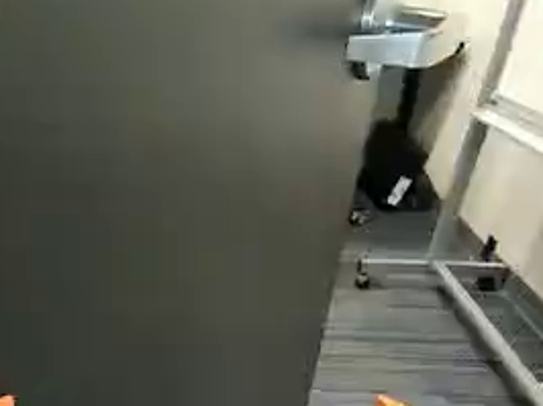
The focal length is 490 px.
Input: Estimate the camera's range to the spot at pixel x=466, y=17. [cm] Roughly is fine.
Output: Roughly 266 cm.
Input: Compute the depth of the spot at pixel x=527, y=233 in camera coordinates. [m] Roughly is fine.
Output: Roughly 1.97 m.
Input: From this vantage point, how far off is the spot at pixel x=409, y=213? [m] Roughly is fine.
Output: Roughly 2.72 m.
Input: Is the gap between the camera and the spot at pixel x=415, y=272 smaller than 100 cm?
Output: Nope.
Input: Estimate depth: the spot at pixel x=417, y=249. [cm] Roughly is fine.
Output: Roughly 233 cm.
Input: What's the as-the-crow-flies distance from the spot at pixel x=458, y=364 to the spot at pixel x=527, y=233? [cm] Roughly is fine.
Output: Roughly 61 cm.
